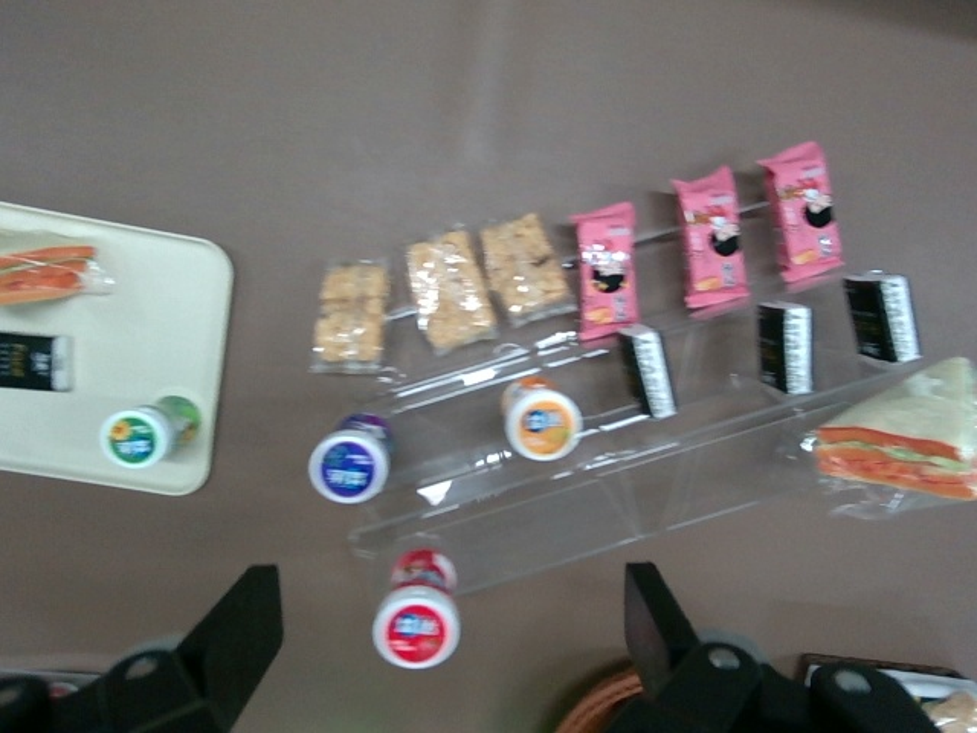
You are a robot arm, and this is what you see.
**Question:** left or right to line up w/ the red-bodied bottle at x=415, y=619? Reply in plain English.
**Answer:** To reach the red-bodied bottle at x=415, y=619, the hand has to go left.

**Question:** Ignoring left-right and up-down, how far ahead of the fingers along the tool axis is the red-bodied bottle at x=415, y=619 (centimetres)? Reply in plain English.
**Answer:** The gripper's remaining advance to be level with the red-bodied bottle at x=415, y=619 is 23.0 cm.

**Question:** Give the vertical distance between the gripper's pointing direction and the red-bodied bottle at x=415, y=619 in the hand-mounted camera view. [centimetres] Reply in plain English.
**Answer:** Seen from the wrist camera, the red-bodied bottle at x=415, y=619 sits off the gripper axis vertically, at 15.1 cm down.

